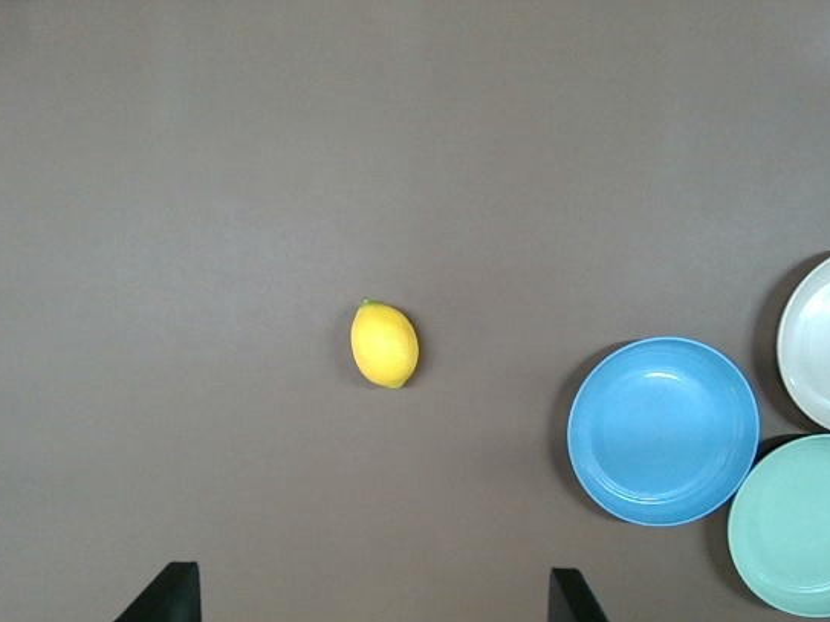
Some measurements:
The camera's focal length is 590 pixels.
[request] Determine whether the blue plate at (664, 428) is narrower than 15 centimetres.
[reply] No.
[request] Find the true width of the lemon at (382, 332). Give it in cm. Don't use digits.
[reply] Seven centimetres.
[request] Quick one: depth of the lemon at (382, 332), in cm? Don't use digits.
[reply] Fifty-seven centimetres.
